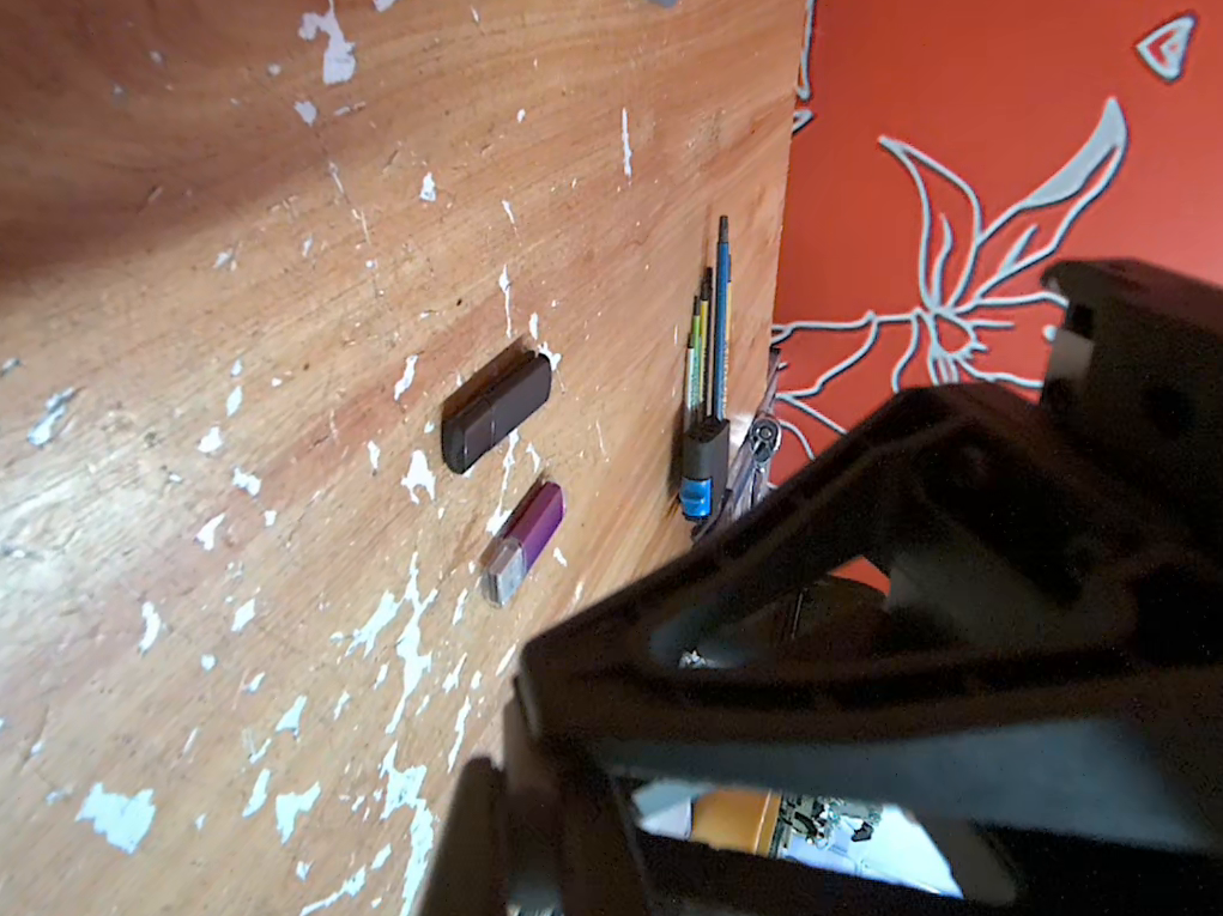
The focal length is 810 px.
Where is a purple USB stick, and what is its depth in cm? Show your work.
Pixel: (515, 550)
Opposite edges: (485, 594), (558, 486)
Size in pixels = sqrt((558 - 485)^2 + (594 - 486)^2) = 130 px
True size: about 4.8 cm
Distance from the camera = focal length * true size / size in pixels = 810 * 4.8 / 130 = 29.9 cm
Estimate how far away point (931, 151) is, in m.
0.70
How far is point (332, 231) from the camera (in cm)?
17.0
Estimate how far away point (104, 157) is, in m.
0.12
